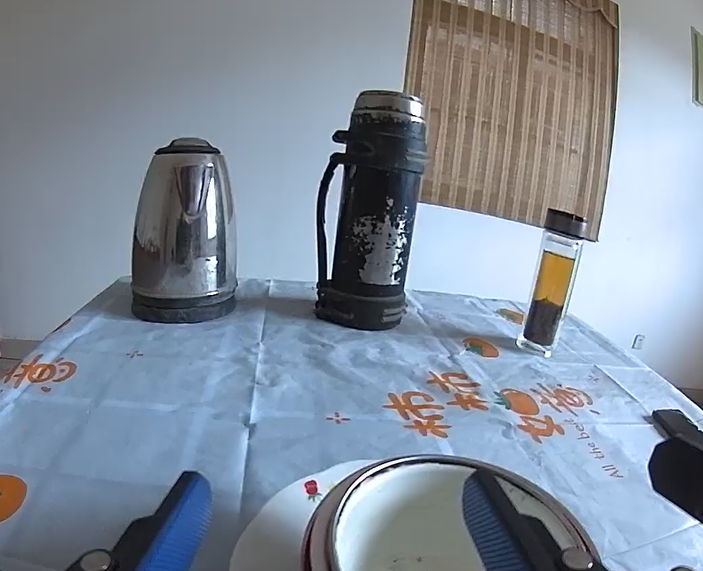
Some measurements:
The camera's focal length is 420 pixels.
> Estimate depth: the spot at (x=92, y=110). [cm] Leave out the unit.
154
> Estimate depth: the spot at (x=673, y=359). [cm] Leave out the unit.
221
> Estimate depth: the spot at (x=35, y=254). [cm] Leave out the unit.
165
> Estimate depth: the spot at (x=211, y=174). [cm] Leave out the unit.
50
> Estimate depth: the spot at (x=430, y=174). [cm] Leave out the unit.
184
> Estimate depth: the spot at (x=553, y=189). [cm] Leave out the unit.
189
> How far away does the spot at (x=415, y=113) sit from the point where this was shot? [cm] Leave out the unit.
51
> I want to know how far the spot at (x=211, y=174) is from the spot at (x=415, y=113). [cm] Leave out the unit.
27
